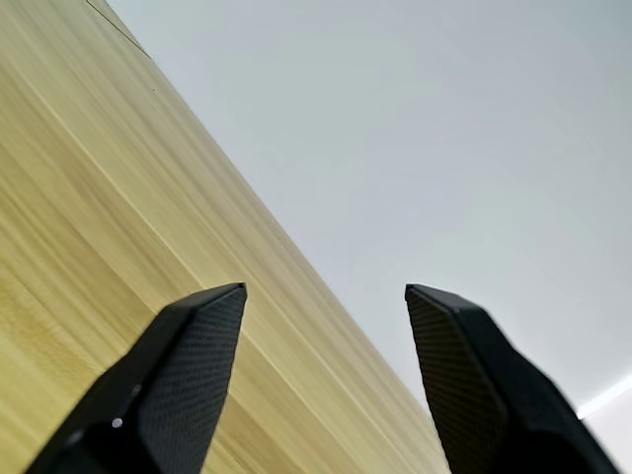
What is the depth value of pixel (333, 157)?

I'd estimate 24.5 in.

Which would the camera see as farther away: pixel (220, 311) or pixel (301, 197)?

Pixel (301, 197) is farther.

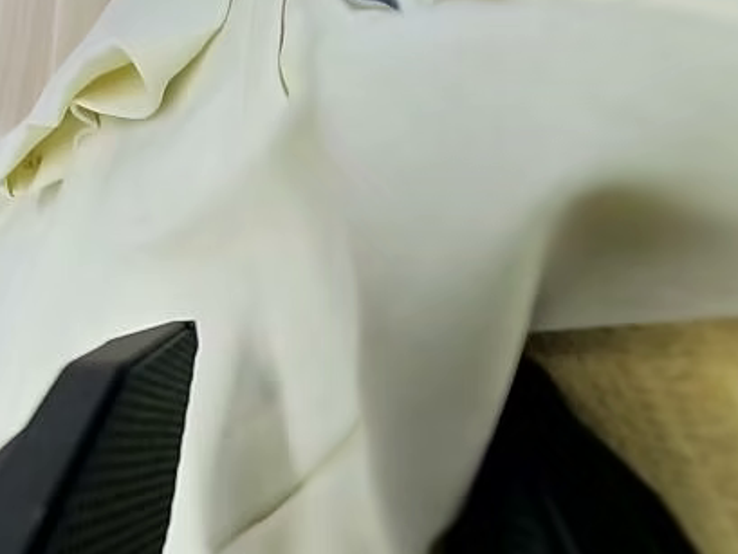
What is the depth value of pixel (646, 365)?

I'd estimate 3.2 in.

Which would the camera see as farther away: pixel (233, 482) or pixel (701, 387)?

Pixel (233, 482) is farther.

